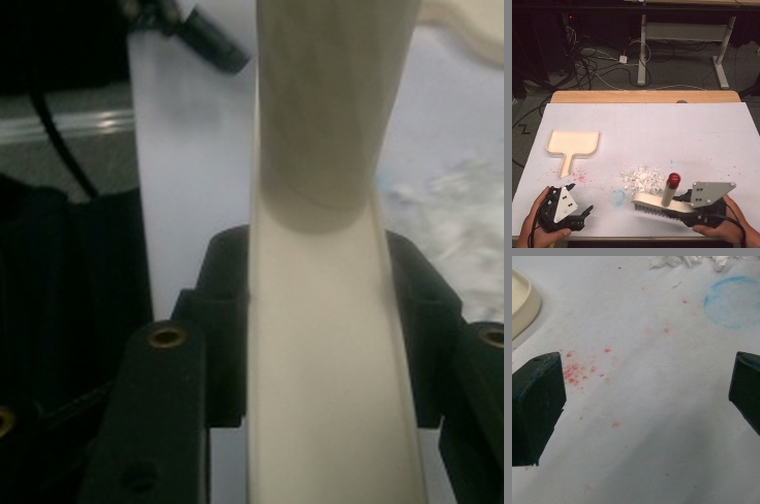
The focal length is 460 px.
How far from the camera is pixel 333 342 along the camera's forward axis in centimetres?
8.0

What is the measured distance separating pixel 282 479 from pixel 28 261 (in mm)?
244

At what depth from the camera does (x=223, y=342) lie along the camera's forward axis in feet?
0.261

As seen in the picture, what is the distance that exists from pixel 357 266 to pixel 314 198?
1.7cm

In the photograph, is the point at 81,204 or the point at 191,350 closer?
the point at 191,350

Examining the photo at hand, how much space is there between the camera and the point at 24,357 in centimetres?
23.1

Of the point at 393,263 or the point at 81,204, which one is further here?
the point at 81,204

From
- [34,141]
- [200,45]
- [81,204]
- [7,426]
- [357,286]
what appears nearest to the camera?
[7,426]

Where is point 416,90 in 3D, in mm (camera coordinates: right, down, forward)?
(113, -111, 310)

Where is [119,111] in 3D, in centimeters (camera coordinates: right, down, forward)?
(-38.7, -41.4, 136.5)

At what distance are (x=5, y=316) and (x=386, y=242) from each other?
21.9 cm

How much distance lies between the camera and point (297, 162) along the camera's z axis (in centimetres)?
9.1

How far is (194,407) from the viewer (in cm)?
5.8

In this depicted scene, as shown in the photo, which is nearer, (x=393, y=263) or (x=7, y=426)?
(x=7, y=426)

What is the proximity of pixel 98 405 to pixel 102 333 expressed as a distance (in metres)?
0.204

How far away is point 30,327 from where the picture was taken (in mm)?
240

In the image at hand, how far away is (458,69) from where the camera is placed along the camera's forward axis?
1.074 ft

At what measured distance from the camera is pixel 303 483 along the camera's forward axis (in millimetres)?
66

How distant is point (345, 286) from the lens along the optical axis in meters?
0.088

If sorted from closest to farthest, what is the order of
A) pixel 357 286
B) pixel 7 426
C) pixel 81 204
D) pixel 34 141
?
1. pixel 7 426
2. pixel 357 286
3. pixel 81 204
4. pixel 34 141

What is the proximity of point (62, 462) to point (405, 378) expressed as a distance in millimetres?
53

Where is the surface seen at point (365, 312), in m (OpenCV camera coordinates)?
(0.021, 0.011, 0.084)

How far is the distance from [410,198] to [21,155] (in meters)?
1.273
